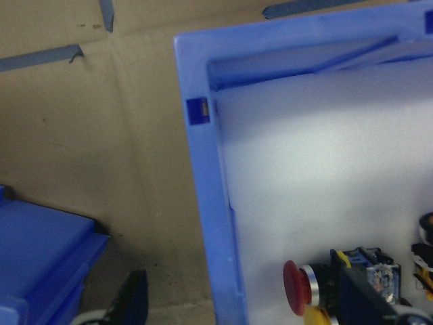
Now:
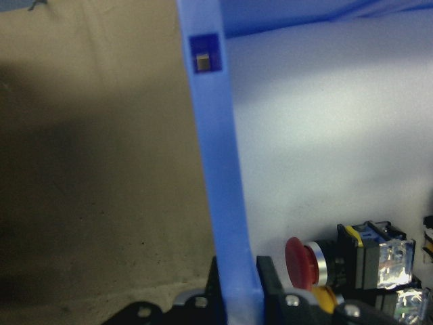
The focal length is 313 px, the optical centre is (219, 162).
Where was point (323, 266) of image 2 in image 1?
[315, 288]
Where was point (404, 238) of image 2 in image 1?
[391, 263]
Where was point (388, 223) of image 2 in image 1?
[378, 249]
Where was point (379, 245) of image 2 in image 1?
[367, 269]
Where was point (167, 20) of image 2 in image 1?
hidden
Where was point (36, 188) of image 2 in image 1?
[64, 212]
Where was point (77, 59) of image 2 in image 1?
[106, 103]
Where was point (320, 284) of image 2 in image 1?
[313, 304]
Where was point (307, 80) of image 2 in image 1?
[298, 121]
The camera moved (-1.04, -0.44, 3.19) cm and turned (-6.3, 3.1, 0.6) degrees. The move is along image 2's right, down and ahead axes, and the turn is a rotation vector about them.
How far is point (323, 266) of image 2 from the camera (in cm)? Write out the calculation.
Match in image 1: (315, 288)
Lens distortion: small
With the camera's turn undone = (315, 288) rotated by (6.3, -3.1, -0.6) degrees = (295, 247)
Disparity in x = 295 - 323 = -28 px
Pixels from centre = 295 - 219 = 76 px
Depth = (focal length * move right - pixels from centre * move ahead) / disparity = (313 * (-1.04) - 76 * 3.19) / (-28) = (-325.52 - 242.44) / (-28) = -567.96 / (-28) = 20.3 cm
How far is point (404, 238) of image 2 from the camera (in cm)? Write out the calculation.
Match in image 1: (391, 263)
Lens distortion: small
With the camera's turn undone = (391, 263) rotated by (6.3, -3.1, -0.6) degrees = (366, 222)
Disparity in x = 366 - 404 = -38 px
Pixels from centre = 366 - 219 = 147 px
Depth = (focal length * move right - pixels from centre * move ahead) / disparity = (313 * (-1.04) - 147 * 3.19) / (-38) = (-325.52 - 468.93) / (-38) = -794.45 / (-38) = 20.9 cm
